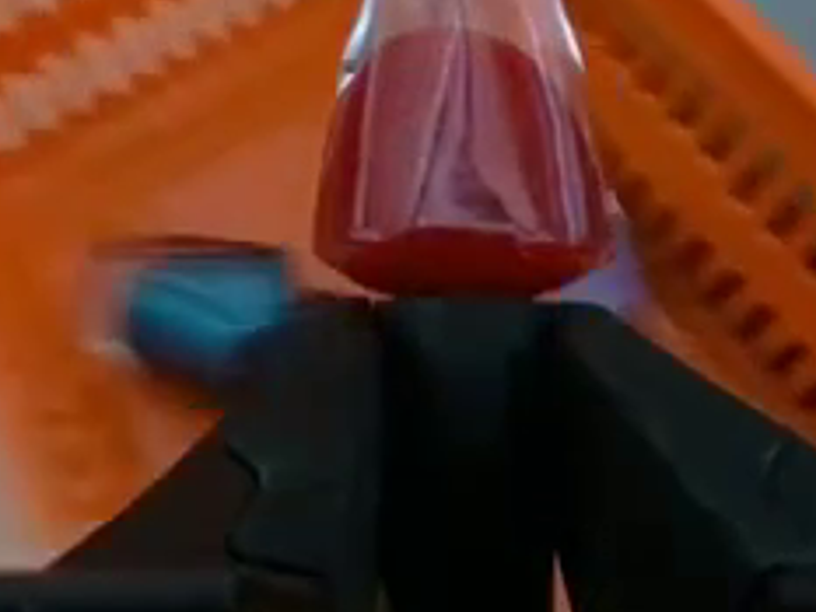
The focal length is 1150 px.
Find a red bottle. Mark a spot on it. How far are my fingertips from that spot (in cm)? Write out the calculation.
Where the fingertips would meet: pixel (448, 344), depth ≈ 10.9 cm
Red bottle: pixel (464, 197), depth ≈ 9.1 cm
Ahead = object depth − fingertip depth = 9.1 − 10.9 = -1.8 cm
Right of the fingertips ≈ 0.0 cm
Down from the fingertips ≈ -1.5 cm
Total distance = √(ahead² + right² + down²) = √((-1.8)² + 0.0² + (-1.5)²) = 2.3 cm
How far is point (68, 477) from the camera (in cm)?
12.2
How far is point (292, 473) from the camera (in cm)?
7.0
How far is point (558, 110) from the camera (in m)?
0.10
